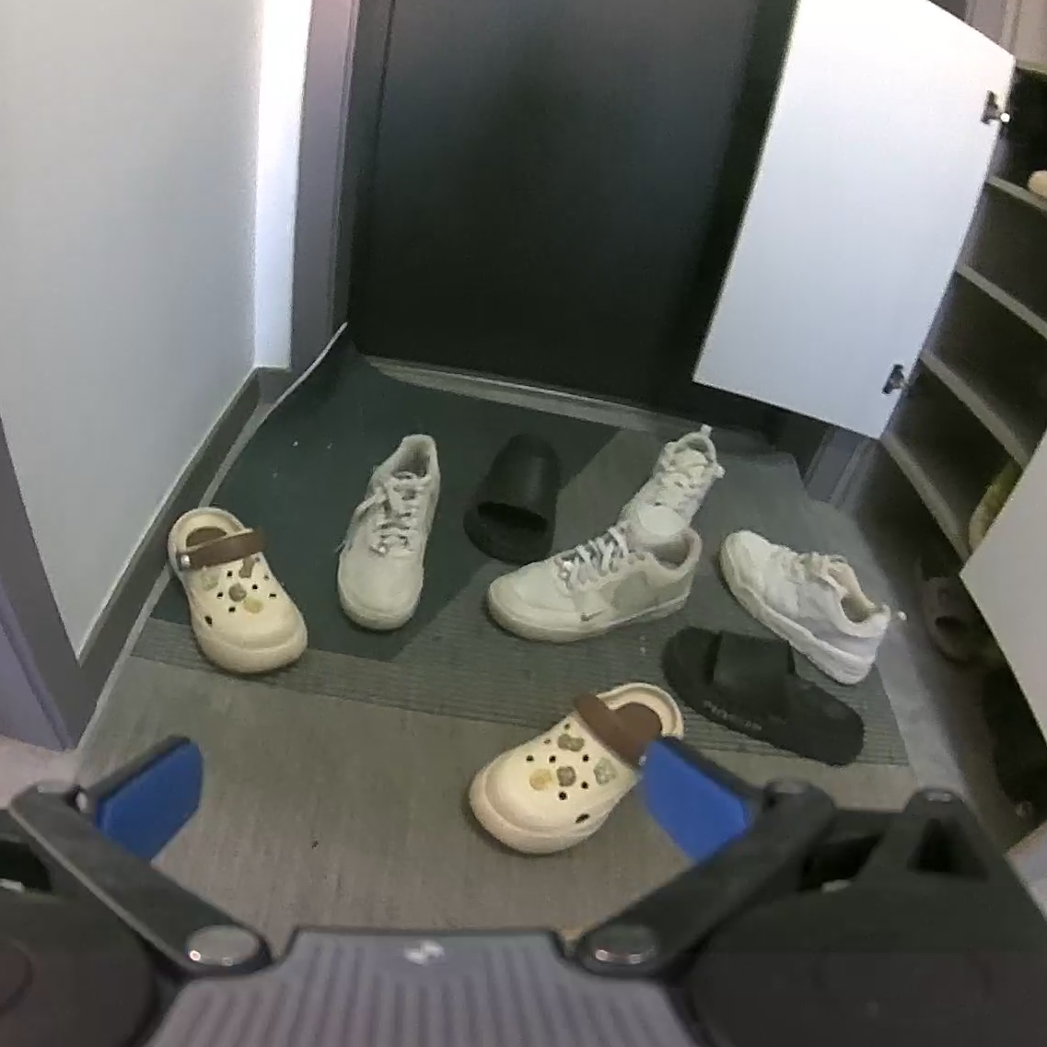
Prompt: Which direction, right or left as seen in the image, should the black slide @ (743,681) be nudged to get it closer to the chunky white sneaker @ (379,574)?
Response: Left

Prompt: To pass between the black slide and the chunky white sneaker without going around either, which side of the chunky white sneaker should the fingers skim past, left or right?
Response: Right

